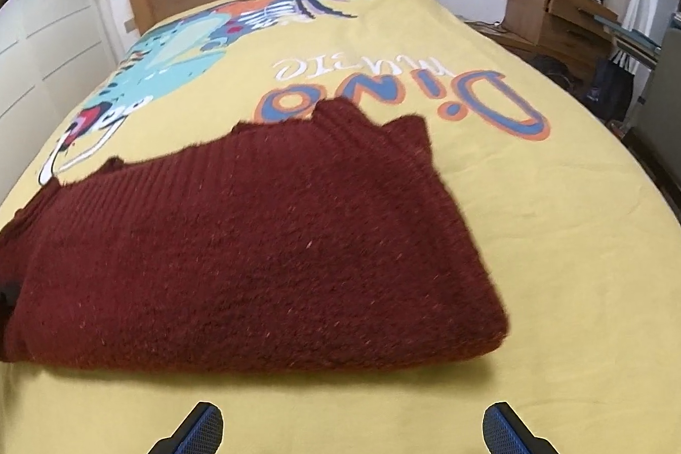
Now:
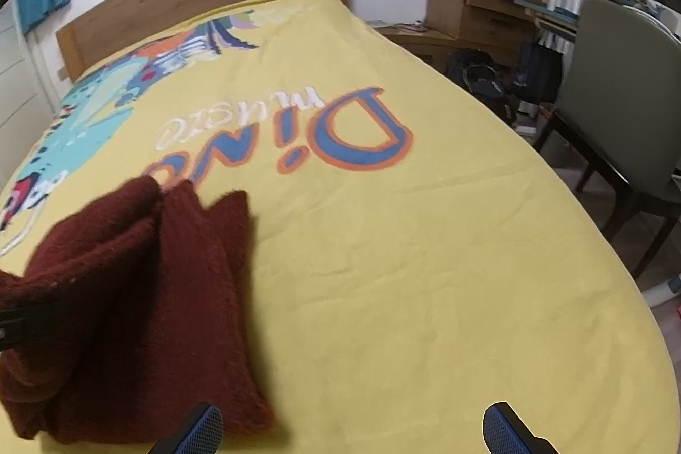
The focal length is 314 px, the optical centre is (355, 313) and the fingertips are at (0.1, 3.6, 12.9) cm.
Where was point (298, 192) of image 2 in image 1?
[470, 139]
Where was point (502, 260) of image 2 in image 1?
[639, 241]
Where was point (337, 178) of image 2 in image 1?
[501, 137]
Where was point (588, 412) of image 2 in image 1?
out of view
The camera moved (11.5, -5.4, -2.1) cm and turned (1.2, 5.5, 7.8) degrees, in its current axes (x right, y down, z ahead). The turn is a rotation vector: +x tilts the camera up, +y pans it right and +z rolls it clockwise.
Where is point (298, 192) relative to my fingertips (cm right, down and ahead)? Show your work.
In image 1: (470, 139)
Lens distortion: too large to triangulate
Depth by eye ≈ 28.3 cm
Right of the camera ≈ -5.5 cm
Down from the camera ≈ -11.6 cm
Offset = (right, down, depth) - fingertips = (-5.5, -11.6, 28.3) - (0.1, 3.6, 12.9) = (-5.6, -15.2, 15.4) cm
If I closed now, would that point be between the fingertips? no
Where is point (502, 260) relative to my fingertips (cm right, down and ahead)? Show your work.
In image 1: (639, 241)
Lens distortion: too large to triangulate
Depth by eye ≈ 25.4 cm
Right of the camera ≈ 13.0 cm
Down from the camera ≈ -4.7 cm
Offset = (right, down, depth) - fingertips = (13.0, -4.7, 25.4) - (0.1, 3.6, 12.9) = (12.9, -8.3, 12.5) cm
If I closed now, would that point be between the fingertips? no
